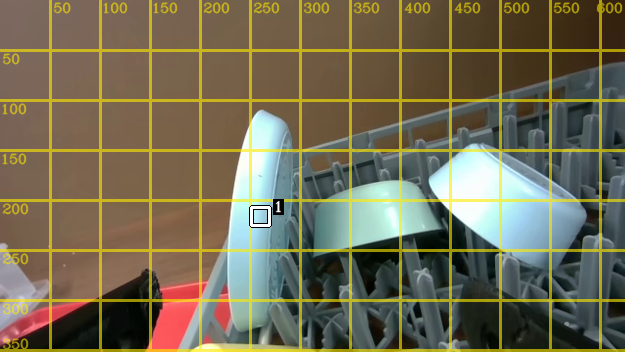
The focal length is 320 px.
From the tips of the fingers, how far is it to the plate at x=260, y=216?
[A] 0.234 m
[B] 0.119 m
[B]
